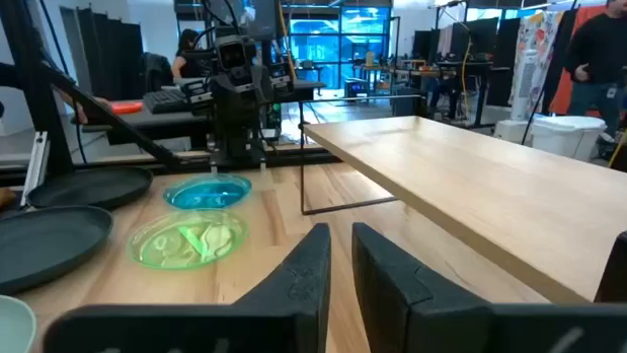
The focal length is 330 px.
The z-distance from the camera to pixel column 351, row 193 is 24 in.
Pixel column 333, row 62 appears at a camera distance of 187 in.
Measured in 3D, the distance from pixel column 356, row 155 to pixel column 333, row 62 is 185 in.
